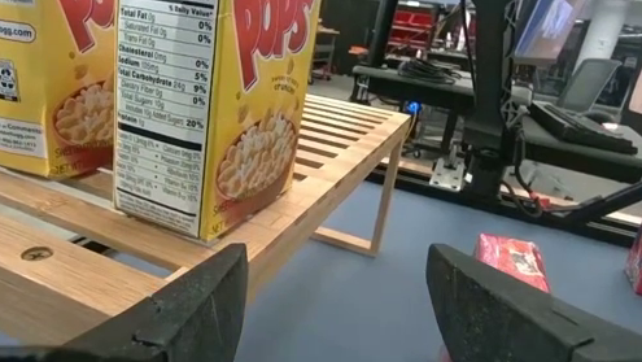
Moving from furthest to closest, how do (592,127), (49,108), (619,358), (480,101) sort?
1. (592,127)
2. (480,101)
3. (49,108)
4. (619,358)

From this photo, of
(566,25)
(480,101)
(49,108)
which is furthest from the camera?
(566,25)

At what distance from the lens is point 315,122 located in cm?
35.2

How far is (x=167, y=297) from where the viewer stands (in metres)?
0.072

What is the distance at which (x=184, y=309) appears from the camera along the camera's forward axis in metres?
0.068

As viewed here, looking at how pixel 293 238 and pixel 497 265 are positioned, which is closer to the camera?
pixel 293 238

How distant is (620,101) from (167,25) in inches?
258.80

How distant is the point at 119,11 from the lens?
12.3cm

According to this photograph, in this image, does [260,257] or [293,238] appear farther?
[293,238]

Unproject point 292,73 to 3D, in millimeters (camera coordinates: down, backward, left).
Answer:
(-43, -168, 12)

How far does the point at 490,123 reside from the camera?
2.095 ft

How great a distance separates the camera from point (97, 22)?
0.165m

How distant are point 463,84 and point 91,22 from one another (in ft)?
3.496

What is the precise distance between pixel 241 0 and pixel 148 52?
3.1 centimetres

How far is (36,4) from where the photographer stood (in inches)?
5.51

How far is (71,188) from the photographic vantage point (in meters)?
0.171

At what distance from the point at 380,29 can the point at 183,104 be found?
46.37 inches

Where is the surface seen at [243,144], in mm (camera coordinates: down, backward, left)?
(-12, -143, 27)

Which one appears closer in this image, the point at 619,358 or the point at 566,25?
the point at 619,358

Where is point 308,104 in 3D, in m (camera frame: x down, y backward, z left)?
(-0.076, -0.421, 0.013)

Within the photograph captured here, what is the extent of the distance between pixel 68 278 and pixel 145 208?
0.033m

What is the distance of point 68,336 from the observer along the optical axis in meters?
0.114

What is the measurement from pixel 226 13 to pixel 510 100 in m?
0.595
